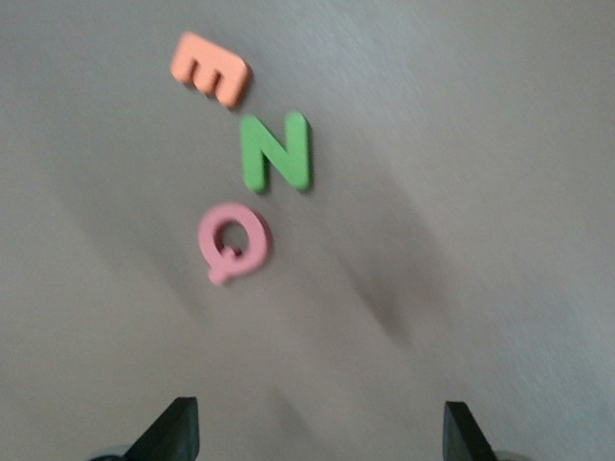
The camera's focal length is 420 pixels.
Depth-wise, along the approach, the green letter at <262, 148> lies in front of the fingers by 3 centimeters.
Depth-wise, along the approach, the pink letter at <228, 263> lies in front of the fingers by 3 centimeters.
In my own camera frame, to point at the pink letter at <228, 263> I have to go up.
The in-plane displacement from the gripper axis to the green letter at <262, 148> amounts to 3 centimeters to the left and 11 centimeters up.
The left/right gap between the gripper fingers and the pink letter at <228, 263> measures 4 centimeters to the left.
